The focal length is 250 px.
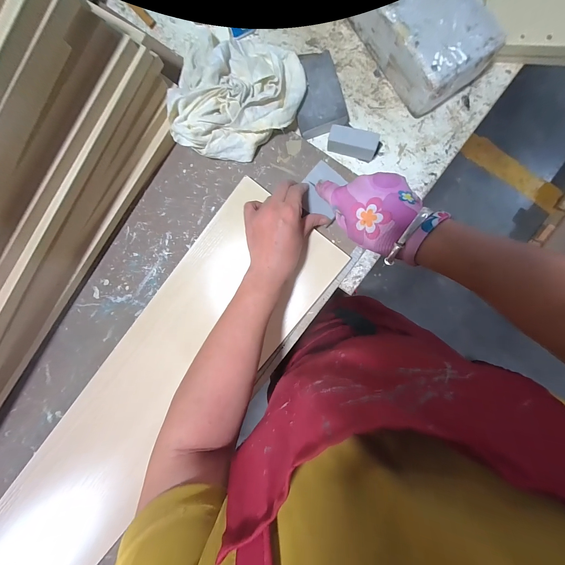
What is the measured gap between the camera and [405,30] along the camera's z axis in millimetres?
309

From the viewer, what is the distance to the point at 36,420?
437mm

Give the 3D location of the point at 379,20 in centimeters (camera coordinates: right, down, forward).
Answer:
(12.7, -34.4, 32.4)

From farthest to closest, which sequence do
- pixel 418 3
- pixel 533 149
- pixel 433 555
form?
pixel 533 149 > pixel 418 3 > pixel 433 555

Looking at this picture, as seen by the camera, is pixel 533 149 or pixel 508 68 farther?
pixel 533 149

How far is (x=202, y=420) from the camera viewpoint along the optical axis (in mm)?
227

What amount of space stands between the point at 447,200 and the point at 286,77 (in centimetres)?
133.1

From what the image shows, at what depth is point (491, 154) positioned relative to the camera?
1180 millimetres

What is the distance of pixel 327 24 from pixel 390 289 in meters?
1.073

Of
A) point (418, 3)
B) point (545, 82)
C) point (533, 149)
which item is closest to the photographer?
point (418, 3)

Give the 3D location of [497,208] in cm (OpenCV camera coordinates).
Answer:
(105.5, -36.3, 120.7)

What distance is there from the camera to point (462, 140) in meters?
0.365

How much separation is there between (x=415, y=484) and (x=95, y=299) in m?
0.481

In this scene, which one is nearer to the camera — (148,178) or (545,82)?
(148,178)

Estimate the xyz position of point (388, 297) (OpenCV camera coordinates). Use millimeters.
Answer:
(540, 78, 1253)

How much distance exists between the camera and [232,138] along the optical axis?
0.350 m

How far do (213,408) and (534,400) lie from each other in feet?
0.788

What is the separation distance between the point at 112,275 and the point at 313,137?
1.283 ft

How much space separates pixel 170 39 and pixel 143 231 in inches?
12.41

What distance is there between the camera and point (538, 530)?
108 mm

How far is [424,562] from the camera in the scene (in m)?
0.115

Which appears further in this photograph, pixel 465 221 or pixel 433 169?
pixel 465 221

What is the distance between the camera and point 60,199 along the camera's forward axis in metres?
0.291
